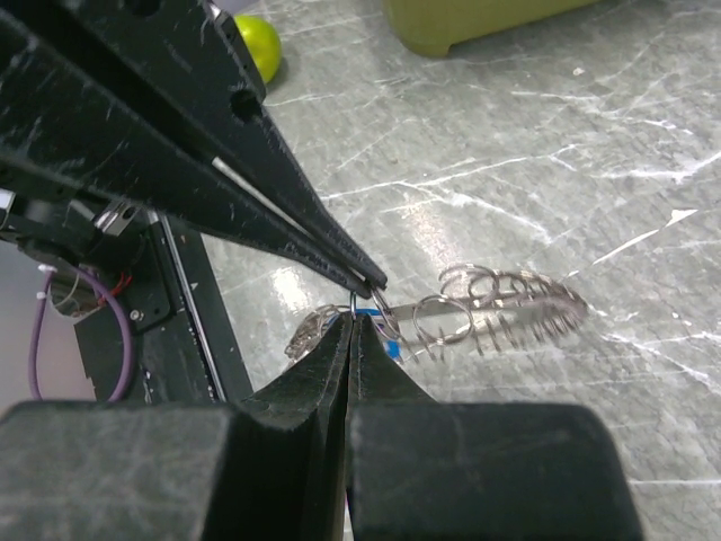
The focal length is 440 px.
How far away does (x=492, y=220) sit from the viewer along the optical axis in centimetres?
42.1

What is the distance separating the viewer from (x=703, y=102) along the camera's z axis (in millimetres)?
412

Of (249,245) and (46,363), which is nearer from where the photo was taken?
(249,245)

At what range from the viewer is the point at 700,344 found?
35.3 cm

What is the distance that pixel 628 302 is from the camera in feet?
1.227

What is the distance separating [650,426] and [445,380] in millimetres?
162

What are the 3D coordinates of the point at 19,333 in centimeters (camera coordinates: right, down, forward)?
(-39.5, 7.3, 49.5)

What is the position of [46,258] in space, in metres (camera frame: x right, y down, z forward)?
(-0.287, -0.009, 0.390)

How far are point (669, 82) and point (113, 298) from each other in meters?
0.604

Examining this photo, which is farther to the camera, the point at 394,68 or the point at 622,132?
the point at 394,68

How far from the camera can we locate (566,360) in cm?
37.1

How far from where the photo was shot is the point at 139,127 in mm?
93

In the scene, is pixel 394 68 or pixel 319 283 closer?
pixel 319 283

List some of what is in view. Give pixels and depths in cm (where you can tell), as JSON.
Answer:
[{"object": "green ball", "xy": [257, 45]}, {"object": "table", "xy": [541, 158], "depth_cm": 43.0}, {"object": "blue key", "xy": [391, 349]}, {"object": "keyring", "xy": [496, 307]}, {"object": "olive bin", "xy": [473, 23], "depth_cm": 44.6}]

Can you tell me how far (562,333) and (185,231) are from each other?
402mm

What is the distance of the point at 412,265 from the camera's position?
42.5cm

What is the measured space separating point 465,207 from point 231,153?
13.66 inches

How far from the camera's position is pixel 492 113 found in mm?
456
